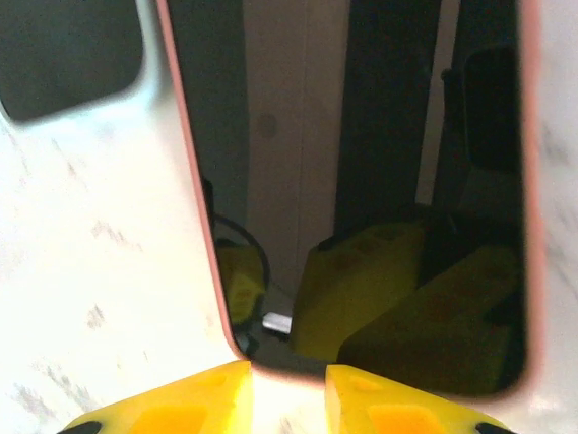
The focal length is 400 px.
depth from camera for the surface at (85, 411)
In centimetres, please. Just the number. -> 16.8
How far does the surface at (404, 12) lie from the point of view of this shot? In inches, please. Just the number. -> 3.1
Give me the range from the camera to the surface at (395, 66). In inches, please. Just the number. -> 3.2
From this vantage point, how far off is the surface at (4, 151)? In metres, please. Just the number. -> 0.153
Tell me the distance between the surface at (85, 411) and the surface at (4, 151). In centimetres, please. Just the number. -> 11.2
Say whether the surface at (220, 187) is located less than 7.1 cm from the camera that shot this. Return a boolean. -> false
